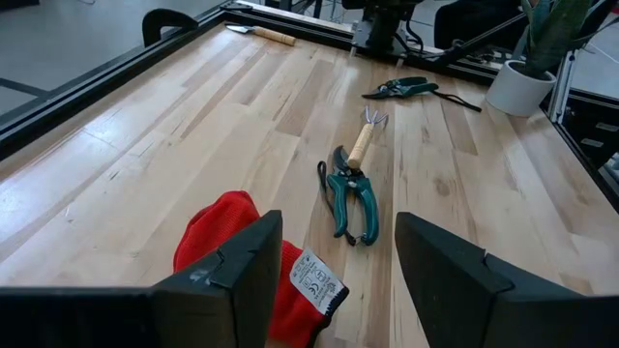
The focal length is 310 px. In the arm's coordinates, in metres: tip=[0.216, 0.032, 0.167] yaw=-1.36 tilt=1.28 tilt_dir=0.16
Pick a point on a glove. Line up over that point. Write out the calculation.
Glove: at (219, 224)
Where the gripper would land: below the picture
Error right in the picture ≈ -0.065 m
Error up in the picture ≈ 0.094 m
Picture right, in the arm's axes = (cos(yaw), sin(yaw)) = (cos(-1.36), sin(-1.36)) = (0.209, -0.978)
Picture up, in the arm's axes = (-sin(yaw), cos(yaw)) = (0.978, 0.209)
Move = error right × picture right + error up × picture up = -0.065 × (0.209, -0.978) + 0.094 × (0.978, 0.209) = (0.078, 0.083) m
Goal = tip + move = (0.216, 0.032) + (0.078, 0.083) = (0.294, 0.115) m
Distance to move = √(0.078² + 0.083²) = 0.114 m
Lined up already (within 0.02 m)? 0.114 ≥ 0.02, so no
